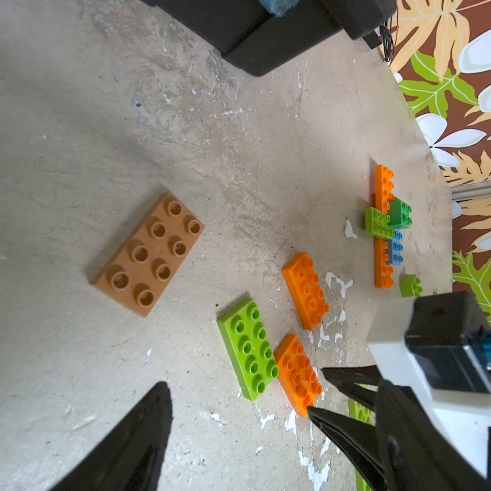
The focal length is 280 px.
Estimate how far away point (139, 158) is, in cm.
16.4
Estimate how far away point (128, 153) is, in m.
0.159
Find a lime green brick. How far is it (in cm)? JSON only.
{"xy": [243, 329], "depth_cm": 19.5}
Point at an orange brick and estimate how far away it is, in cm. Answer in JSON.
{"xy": [297, 377], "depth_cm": 23.9}
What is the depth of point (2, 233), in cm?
11.9
